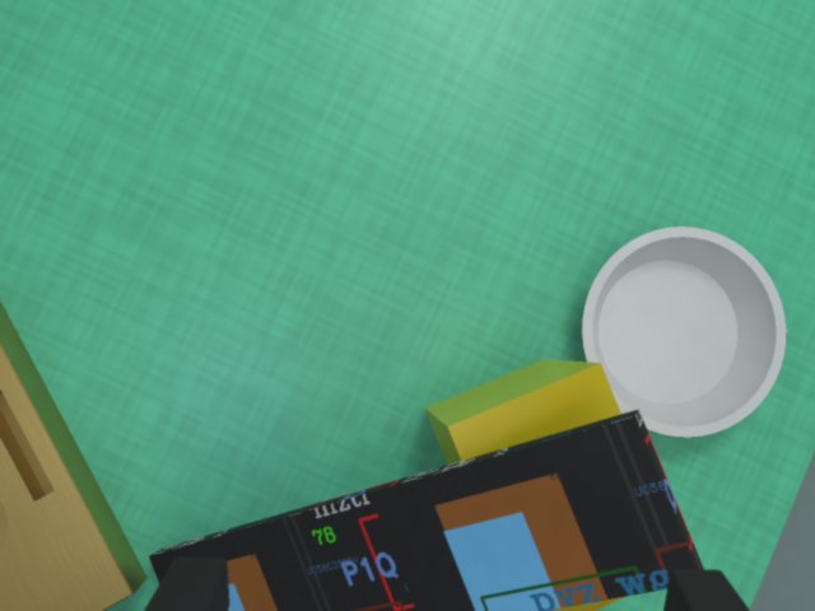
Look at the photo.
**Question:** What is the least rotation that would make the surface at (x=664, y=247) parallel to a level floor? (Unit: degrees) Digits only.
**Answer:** 64

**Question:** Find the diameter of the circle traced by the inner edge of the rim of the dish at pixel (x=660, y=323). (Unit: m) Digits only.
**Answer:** 0.08

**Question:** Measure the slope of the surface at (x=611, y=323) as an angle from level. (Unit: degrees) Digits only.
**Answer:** 0

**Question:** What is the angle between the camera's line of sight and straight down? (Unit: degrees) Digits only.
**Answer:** 5

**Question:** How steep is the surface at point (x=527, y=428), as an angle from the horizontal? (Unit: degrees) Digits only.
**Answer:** 0

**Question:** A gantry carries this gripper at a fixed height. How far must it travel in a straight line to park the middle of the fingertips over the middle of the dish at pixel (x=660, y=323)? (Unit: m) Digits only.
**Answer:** 0.13

